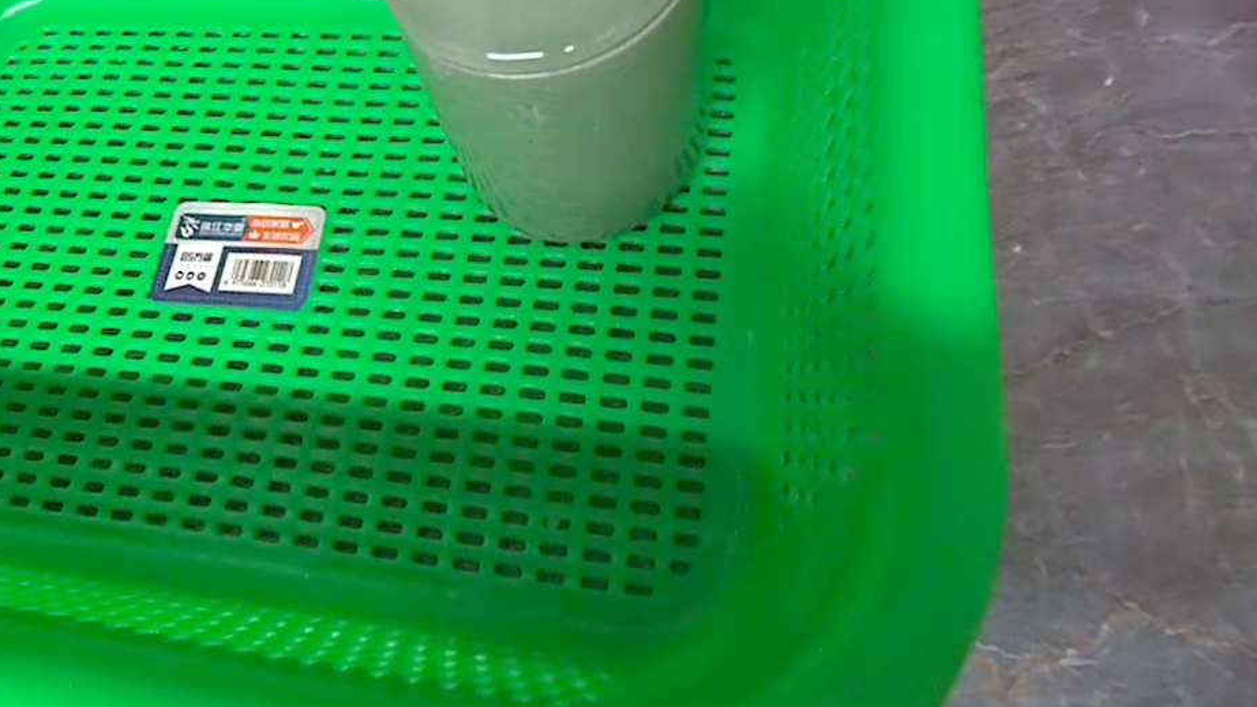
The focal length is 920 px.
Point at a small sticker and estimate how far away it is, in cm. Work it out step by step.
Pixel: (237, 258)
Opposite edges: (235, 306), (242, 204)
Apparent size = sqrt((242 - 235)^2 + (306 - 204)^2) = 102 px
Real size: about 3.3 cm
Depth = focal length * real size / apparent size = 920 * 3.3 / 102 = 29.8 cm
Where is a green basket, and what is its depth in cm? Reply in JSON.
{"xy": [520, 552], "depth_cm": 25.4}
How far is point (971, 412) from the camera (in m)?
0.152
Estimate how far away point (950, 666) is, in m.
0.139
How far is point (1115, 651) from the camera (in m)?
0.221
